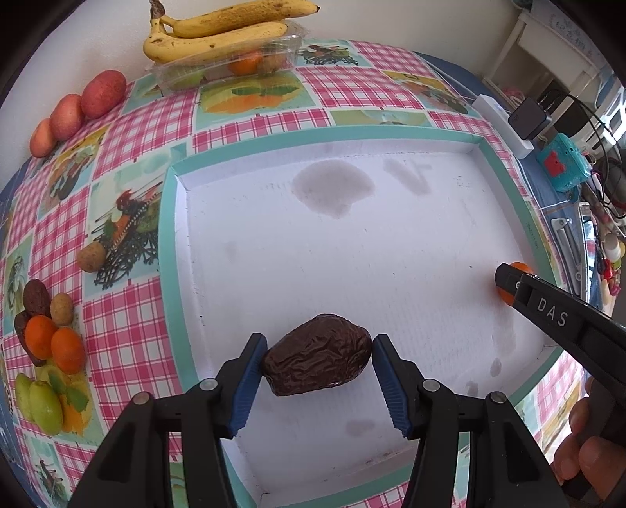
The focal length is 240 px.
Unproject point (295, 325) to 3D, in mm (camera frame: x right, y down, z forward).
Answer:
(-13, 30, 139)

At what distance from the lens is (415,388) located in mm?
71

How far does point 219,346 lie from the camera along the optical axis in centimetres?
13.0

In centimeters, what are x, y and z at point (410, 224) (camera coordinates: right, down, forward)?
(6.9, -3.8, 16.6)

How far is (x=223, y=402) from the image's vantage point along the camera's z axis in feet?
0.216

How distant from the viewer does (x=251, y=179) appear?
162mm

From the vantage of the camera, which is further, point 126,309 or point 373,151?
point 373,151

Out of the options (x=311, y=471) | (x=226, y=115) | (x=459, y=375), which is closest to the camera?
(x=311, y=471)

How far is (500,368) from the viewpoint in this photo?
0.471ft

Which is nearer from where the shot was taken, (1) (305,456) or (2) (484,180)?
(1) (305,456)

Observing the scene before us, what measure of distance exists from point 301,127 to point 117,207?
0.177 m

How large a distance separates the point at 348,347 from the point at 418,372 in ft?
0.110

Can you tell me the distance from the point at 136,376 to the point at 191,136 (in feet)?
0.660

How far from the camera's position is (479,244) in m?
0.170

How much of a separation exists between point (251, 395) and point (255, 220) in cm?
11.0

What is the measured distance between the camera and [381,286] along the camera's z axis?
15.1 cm

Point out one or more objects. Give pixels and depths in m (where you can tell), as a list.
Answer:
- dark wrinkled fruit (317, 365): 0.099 m
- checked cloth (129, 328): 0.127 m
- bananas (218, 28)
- white tray (171, 218): 0.128 m
- green fruits (39, 402)

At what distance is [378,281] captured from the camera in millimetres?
151
